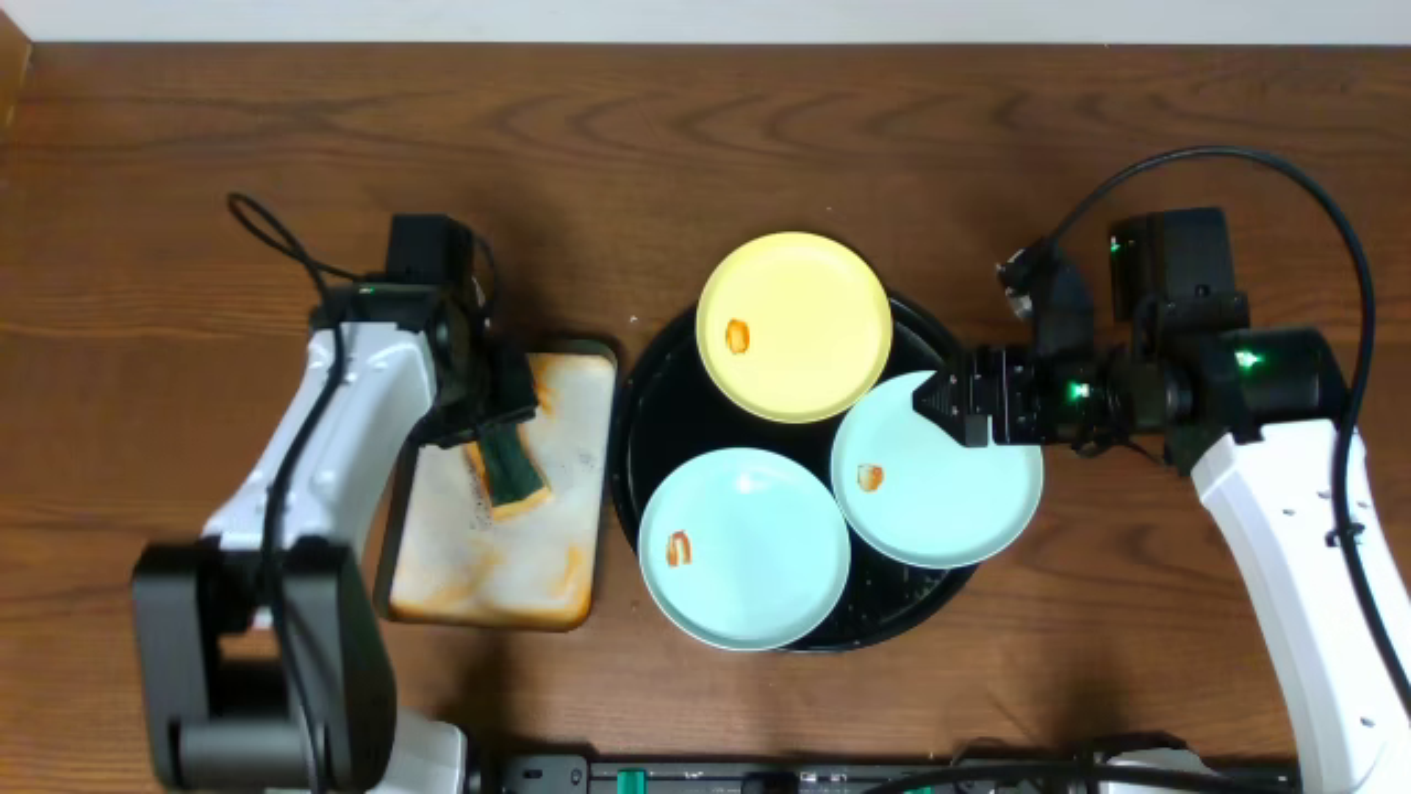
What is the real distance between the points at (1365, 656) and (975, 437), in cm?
26.8
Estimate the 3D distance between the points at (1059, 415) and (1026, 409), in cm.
2.1
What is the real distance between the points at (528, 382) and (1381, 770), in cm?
57.8
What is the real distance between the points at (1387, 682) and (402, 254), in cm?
59.1
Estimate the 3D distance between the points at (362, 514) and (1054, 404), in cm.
41.6
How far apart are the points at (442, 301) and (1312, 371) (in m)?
0.487
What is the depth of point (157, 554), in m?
0.444
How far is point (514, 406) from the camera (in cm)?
77.5
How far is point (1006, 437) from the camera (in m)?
0.636
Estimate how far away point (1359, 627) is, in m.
0.428
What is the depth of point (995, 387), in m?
0.658
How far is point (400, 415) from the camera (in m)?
0.572
